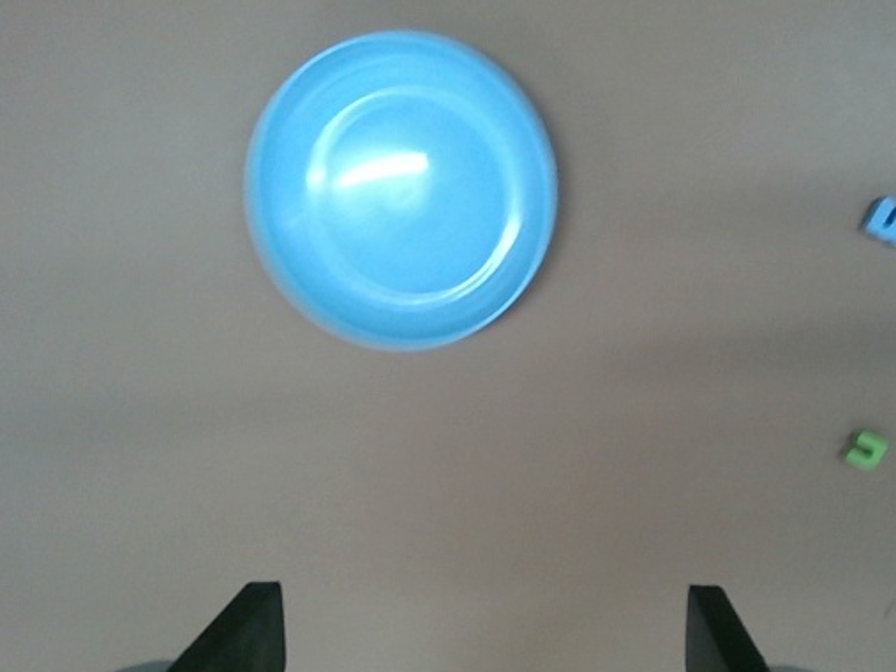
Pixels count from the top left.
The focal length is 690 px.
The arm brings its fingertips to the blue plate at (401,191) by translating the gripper 0.076 m to the left, 0.153 m up and 0.311 m forward.
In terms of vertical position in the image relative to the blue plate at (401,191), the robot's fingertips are further down.
